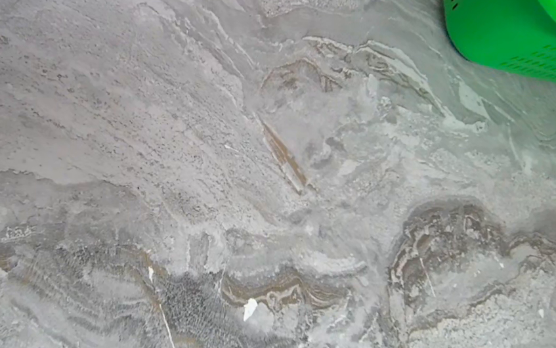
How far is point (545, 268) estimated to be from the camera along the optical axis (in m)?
0.381

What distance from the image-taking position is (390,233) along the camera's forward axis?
320 mm

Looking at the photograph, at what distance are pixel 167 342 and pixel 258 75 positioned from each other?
0.171 metres

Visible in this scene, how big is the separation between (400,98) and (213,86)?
0.151 m

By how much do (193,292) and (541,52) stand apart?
0.991ft

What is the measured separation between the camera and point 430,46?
0.387 metres

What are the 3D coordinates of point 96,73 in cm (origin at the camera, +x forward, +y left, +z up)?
(25.2, 11.0, 5.6)

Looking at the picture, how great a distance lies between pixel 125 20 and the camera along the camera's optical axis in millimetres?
268

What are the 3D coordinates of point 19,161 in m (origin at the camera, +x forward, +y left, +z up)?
(0.220, 0.140, 0.006)

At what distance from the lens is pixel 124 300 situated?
227 millimetres

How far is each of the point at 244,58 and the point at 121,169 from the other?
0.113 meters

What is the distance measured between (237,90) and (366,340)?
6.74 inches

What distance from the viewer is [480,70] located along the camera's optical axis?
1.337 feet

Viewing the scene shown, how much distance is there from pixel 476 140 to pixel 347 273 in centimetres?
16.4

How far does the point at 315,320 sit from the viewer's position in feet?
0.909

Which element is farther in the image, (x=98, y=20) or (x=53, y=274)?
(x=98, y=20)

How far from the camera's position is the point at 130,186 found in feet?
0.803

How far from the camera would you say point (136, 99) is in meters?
0.259

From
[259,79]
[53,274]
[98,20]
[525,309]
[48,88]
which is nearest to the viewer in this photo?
[53,274]

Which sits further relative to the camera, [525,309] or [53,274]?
[525,309]

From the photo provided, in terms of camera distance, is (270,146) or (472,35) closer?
(270,146)

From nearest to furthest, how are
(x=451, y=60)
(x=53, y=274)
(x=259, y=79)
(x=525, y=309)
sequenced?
(x=53, y=274), (x=259, y=79), (x=525, y=309), (x=451, y=60)

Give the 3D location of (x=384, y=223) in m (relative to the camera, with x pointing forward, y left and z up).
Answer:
(0.320, -0.070, -0.033)
